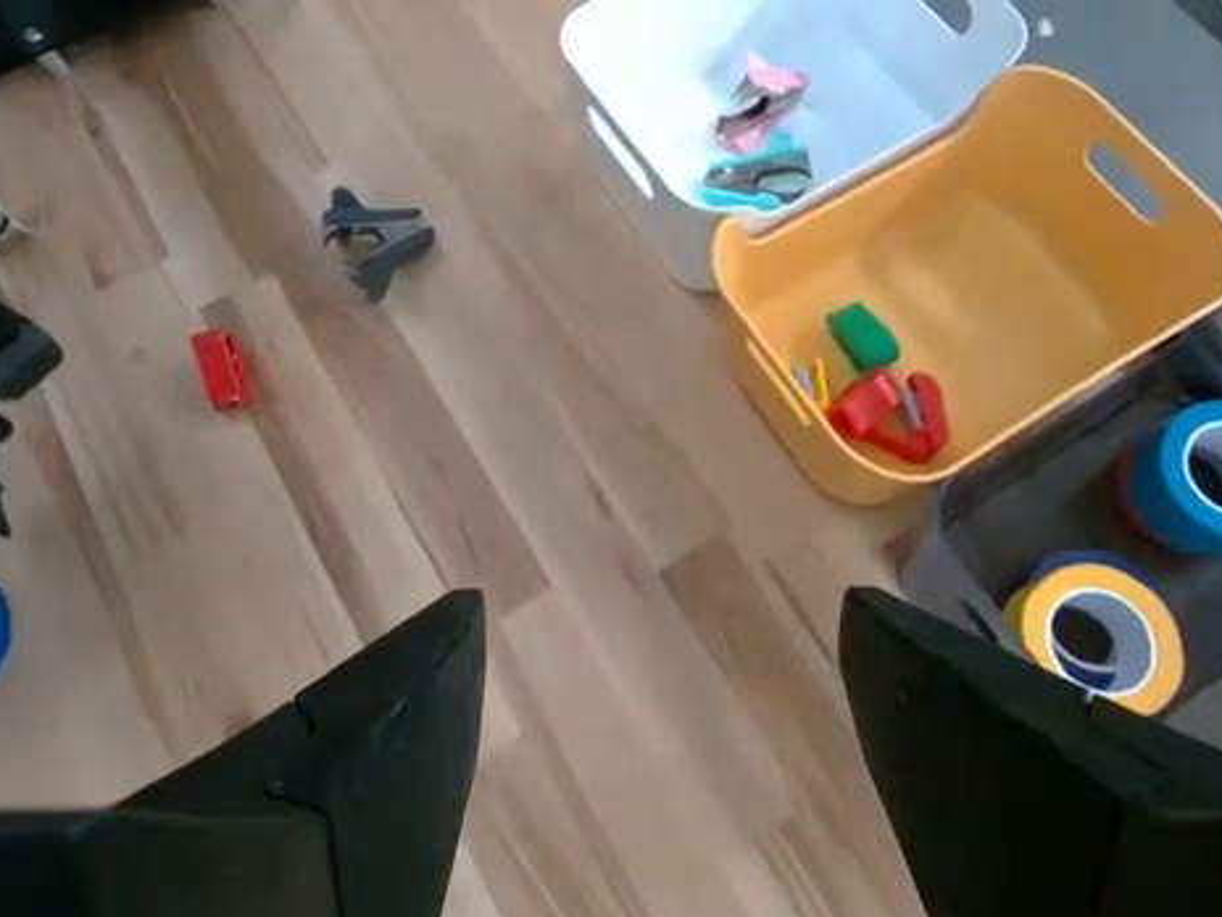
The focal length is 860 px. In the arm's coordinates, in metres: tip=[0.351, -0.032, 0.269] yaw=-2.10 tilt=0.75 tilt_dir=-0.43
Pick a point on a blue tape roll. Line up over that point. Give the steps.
Blue tape roll: pixel (1220, 433)
Where the gripper would land: (681, 757)
Offset right in the image: about 0.233 m
Offset up in the image: about 0.125 m
Image right, in the arm's axes = (cos(yaw), sin(yaw)) = (cos(-2.10), sin(-2.10)) = (-0.505, -0.863)
Image up, in the arm's axes = (-sin(yaw), cos(yaw)) = (0.863, -0.505)
Move = offset right * image right + offset up * image up = 0.233 * (-0.505, -0.863) + 0.125 * (0.863, -0.505) = (-0.010, -0.264) m
New position = tip + move = (0.351, -0.032) + (-0.010, -0.264) = (0.341, -0.296) m
Length of the move = sqrt((-0.010)^2 + (-0.264)^2) = 0.264 m
Lined up before moving (within 0.02 m)? 0.264 >= 0.02, so no
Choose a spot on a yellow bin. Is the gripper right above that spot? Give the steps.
Yellow bin: pixel (1033, 275)
Where the gripper would land: (681, 757)
Offset right in the image: about 0.191 m
Offset up in the image: about 0.234 m
Image right, in the arm's axes = (cos(yaw), sin(yaw)) = (cos(-2.10), sin(-2.10)) = (-0.505, -0.863)
Image up, in the arm's axes = (-sin(yaw), cos(yaw)) = (0.863, -0.505)
Move = offset right * image right + offset up * image up = 0.191 * (-0.505, -0.863) + 0.234 * (0.863, -0.505) = (0.105, -0.283) m
New position = tip + move = (0.351, -0.032) + (0.105, -0.283) = (0.456, -0.315) m
Length of the move = sqrt(0.105^2 + (-0.283)^2) = 0.302 m
Lined up (within 0.02 m)? 0.302 >= 0.02, so no
